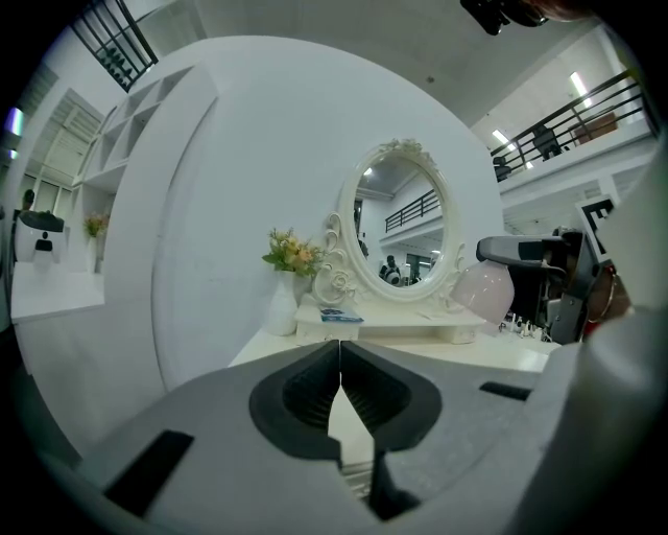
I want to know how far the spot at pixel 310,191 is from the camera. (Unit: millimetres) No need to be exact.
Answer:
About 543 mm.
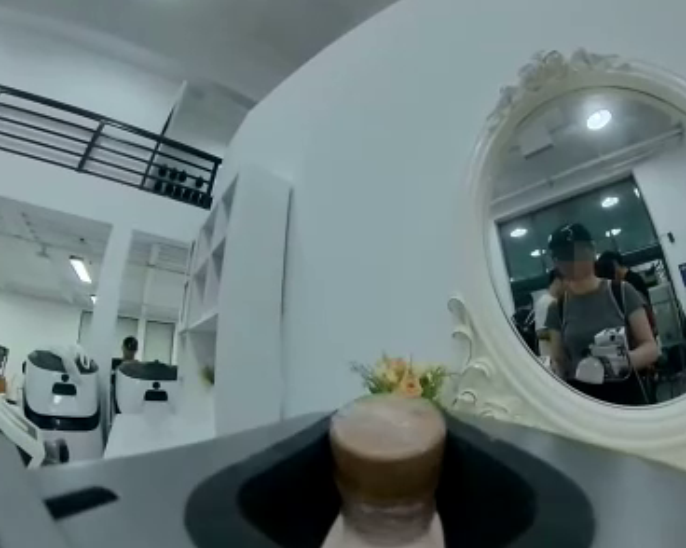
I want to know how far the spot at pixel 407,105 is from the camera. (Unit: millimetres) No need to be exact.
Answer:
About 745 mm.
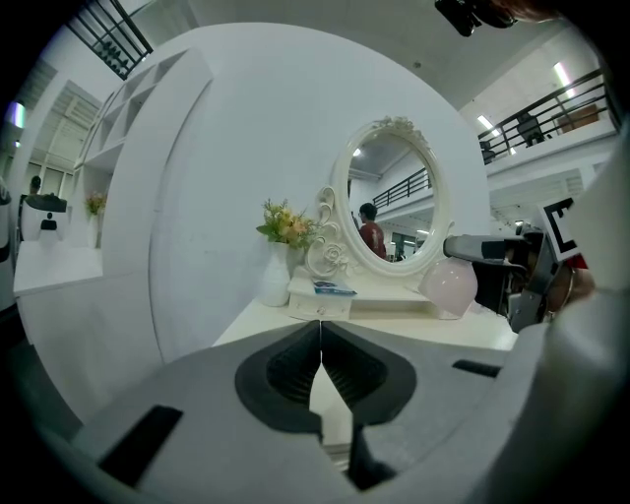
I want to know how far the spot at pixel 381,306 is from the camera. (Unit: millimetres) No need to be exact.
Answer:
About 494 mm.
